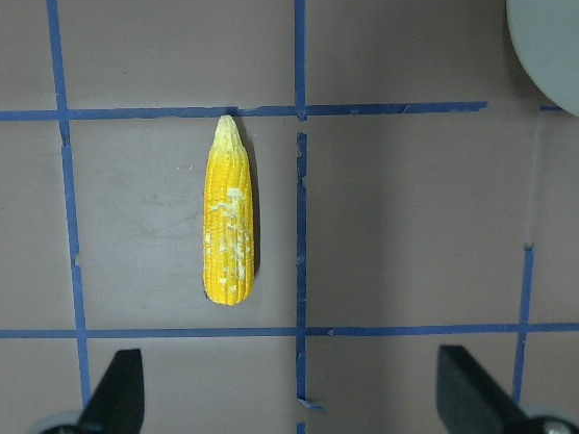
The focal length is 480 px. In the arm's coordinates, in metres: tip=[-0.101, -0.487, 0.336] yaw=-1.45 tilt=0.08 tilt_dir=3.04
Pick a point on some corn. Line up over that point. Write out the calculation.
Corn: pixel (228, 192)
Where the gripper would land: (266, 182)
Error right in the picture ~ -0.036 m
Error up in the picture ~ -0.002 m
Picture right, in the arm's axes = (cos(yaw), sin(yaw)) = (cos(-1.45), sin(-1.45)) = (0.121, -0.993)
Picture up, in the arm's axes = (-sin(yaw), cos(yaw)) = (0.993, 0.121)
Move = error right * picture right + error up * picture up = -0.036 * (0.121, -0.993) + (-0.002) * (0.993, 0.121) = (-0.006, 0.036) m
Goal = tip + move = (-0.101, -0.487) + (-0.006, 0.036) = (-0.107, -0.451) m
Length of the move = sqrt((-0.006)**2 + 0.036**2) = 0.036 m
Lined up to begin with (within 0.02 m)? 0.036 >= 0.02, so no
